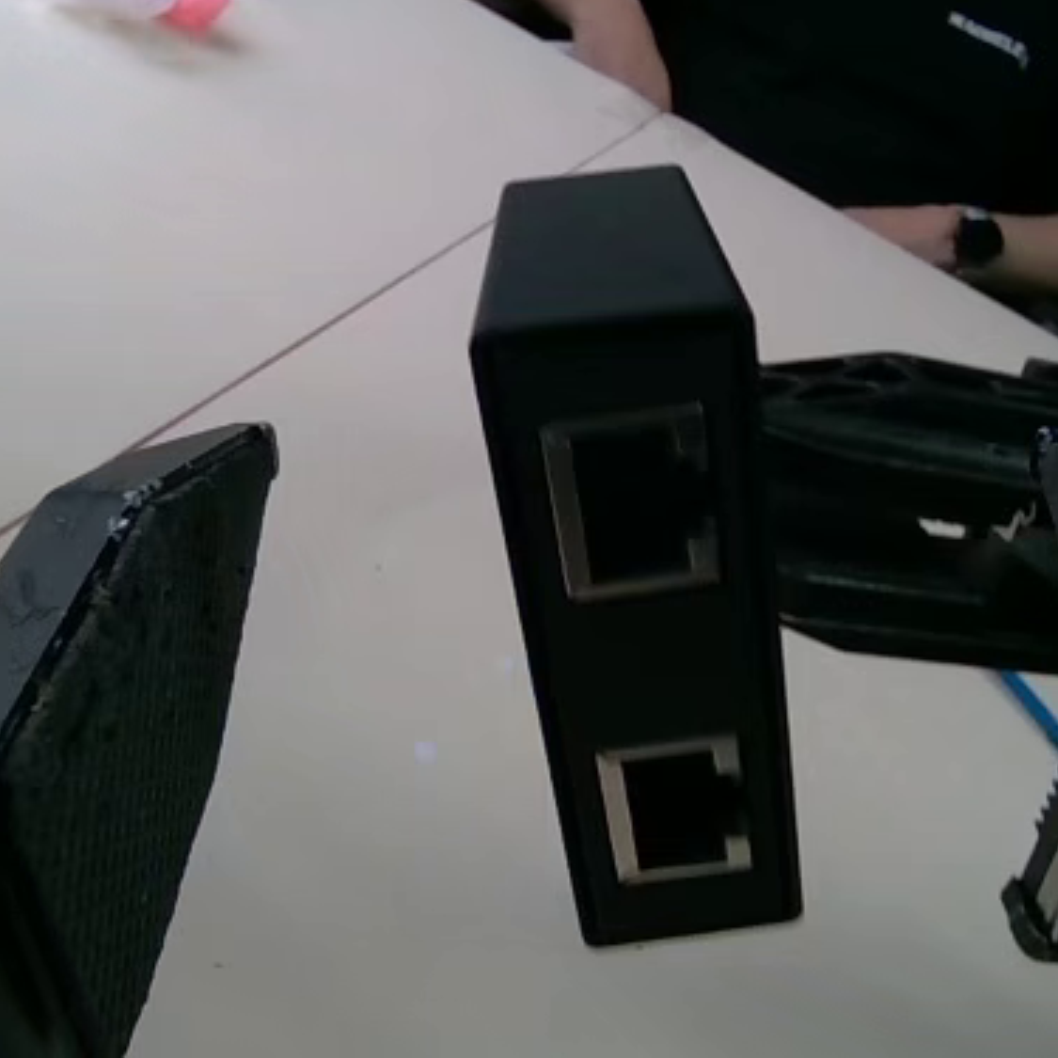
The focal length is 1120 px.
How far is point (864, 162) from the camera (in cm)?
89.3
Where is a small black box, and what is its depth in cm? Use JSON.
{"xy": [616, 337], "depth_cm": 8.7}
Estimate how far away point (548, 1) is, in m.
0.856
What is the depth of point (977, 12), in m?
0.885
